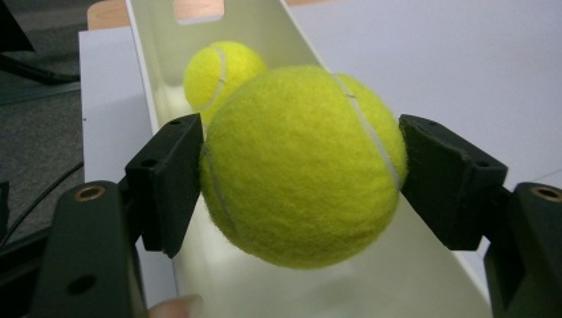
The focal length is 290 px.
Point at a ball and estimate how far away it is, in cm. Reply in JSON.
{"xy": [301, 164], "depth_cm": 7.9}
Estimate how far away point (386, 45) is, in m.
0.34
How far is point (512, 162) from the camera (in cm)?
25.4
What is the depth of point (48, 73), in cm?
108.0
